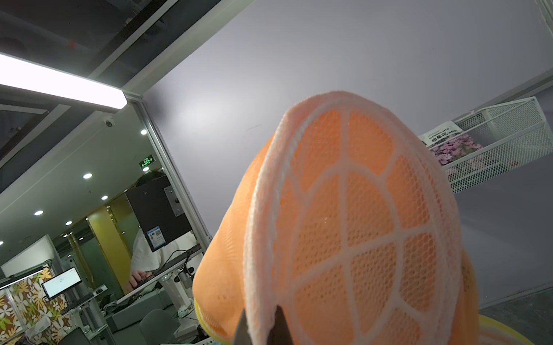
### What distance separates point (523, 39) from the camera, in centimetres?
62.1cm.

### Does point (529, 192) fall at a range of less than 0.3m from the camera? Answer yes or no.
No.

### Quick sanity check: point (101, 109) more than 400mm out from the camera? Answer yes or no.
Yes.

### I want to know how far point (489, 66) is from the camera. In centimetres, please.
63.4cm.

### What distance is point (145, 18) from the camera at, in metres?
1.824m.

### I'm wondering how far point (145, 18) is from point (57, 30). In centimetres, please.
74.0cm.

